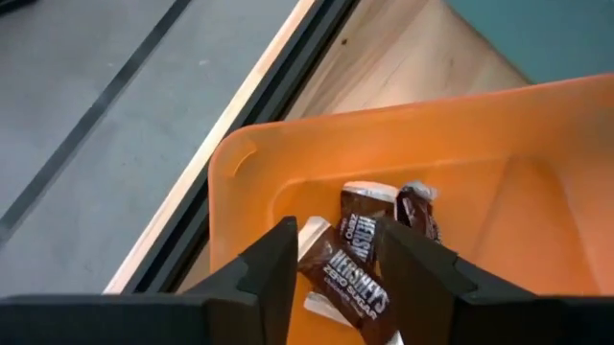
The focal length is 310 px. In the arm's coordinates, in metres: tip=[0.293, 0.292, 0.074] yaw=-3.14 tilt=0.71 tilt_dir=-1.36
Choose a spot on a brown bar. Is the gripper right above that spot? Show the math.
Brown bar: pixel (350, 281)
Going straight down, the gripper lands at: (348, 247)
Gap right in the picture ≈ 0.001 m
Gap up in the picture ≈ -0.017 m
Picture right, in the arm's axes = (cos(yaw), sin(yaw)) = (cos(-3.14), sin(-3.14)) = (-1.000, -0.002)
Picture up, in the arm's axes = (-sin(yaw), cos(yaw)) = (0.002, -1.000)
Move = gap right * picture right + gap up * picture up = 0.001 * (-1.000, -0.002) + (-0.017) * (0.002, -1.000) = (-0.001, 0.017) m
New position = tip + move = (0.293, 0.292) + (-0.001, 0.017) = (0.292, 0.309) m
Length of the move = sqrt((-0.001)^2 + 0.017^2) = 0.017 m
Lined up (within 0.02 m)? 0.017 < 0.02, so yes
